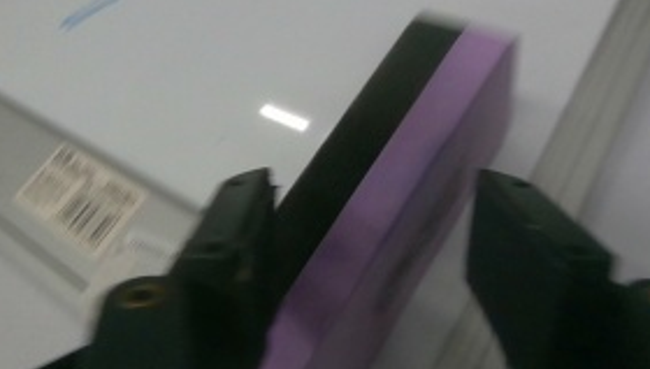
The point at 224,237 and the point at 168,147: which is further from the camera?
Options: the point at 224,237 | the point at 168,147
Answer:
the point at 168,147
how much further is the barcode label seen at 80,203 than the point at 293,230 from the cam
Options: 9.9 centimeters | 3.6 centimeters | 6.0 centimeters
Answer:
9.9 centimeters
From this vantage point, how far off is the point at 583,212?
Options: 29.0 centimeters | 93.2 centimeters | 16.2 centimeters | 52.0 centimeters
Answer:
16.2 centimeters
